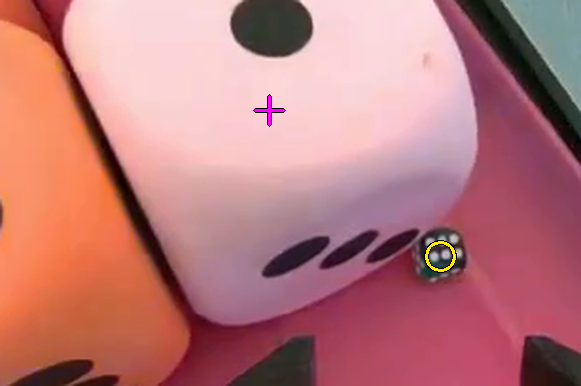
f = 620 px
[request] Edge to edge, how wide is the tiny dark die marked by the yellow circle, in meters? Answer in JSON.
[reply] {"result_m": 0.016}
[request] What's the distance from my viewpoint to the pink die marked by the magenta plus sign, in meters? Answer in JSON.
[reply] {"result_m": 0.126}
